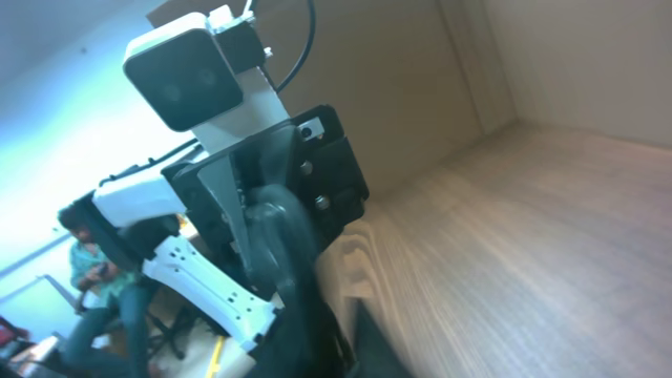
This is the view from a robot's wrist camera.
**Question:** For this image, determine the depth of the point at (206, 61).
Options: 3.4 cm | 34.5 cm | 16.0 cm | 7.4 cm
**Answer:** 16.0 cm

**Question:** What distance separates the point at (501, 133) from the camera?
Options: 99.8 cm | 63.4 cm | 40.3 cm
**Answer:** 99.8 cm

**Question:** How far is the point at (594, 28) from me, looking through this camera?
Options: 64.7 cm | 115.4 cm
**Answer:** 64.7 cm

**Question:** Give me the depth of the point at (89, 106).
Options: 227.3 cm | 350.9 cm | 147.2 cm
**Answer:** 227.3 cm

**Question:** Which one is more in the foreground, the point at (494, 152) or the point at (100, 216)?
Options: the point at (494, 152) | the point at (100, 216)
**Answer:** the point at (100, 216)

